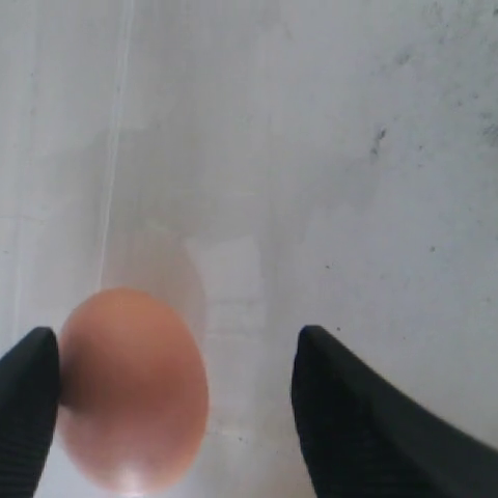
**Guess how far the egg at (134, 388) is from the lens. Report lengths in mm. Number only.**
122

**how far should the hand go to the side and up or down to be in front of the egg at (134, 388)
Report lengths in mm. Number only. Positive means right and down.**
-11, 6

